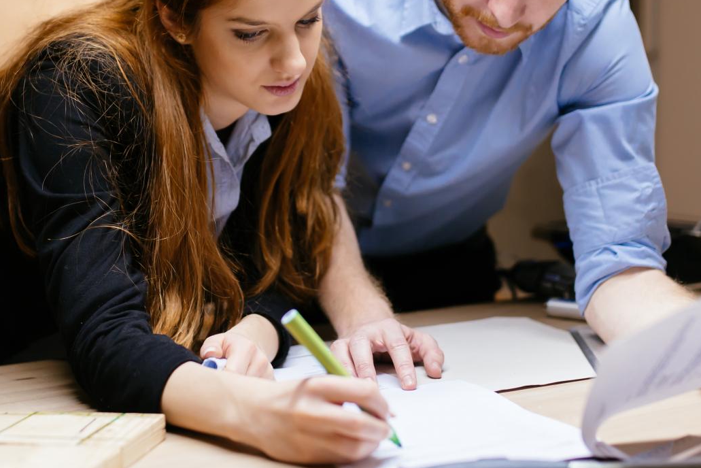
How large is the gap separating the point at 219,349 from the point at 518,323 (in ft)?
1.63

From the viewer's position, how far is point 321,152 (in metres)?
1.30

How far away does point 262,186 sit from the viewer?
1252 millimetres

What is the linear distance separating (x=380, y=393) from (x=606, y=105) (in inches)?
26.8

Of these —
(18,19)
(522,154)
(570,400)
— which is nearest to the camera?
(570,400)

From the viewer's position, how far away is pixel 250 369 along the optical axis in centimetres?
97

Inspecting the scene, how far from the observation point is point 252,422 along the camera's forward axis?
32.6 inches

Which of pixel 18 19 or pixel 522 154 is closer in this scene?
pixel 522 154

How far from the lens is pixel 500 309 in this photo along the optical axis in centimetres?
146

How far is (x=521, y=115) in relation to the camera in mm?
1428

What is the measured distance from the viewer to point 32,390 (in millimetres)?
1043

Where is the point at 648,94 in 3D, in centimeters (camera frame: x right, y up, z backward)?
(41, 19, -135)

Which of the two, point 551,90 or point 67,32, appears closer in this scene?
point 67,32

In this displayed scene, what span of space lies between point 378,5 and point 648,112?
16.7 inches

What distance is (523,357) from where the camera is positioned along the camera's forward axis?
1.15 metres

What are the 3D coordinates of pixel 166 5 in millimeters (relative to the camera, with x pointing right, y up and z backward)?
(-211, 262, -1110)

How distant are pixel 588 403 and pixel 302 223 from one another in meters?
0.64

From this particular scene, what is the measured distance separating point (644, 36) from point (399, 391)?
123 inches

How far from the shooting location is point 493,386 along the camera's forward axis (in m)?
1.03

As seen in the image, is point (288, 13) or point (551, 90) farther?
point (551, 90)

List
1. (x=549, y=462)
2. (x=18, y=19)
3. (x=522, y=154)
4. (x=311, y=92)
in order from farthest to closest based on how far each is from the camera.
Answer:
(x=18, y=19) → (x=522, y=154) → (x=311, y=92) → (x=549, y=462)

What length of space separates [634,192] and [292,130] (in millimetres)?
452

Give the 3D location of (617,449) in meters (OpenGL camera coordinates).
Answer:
(0.22, -0.18, -0.83)
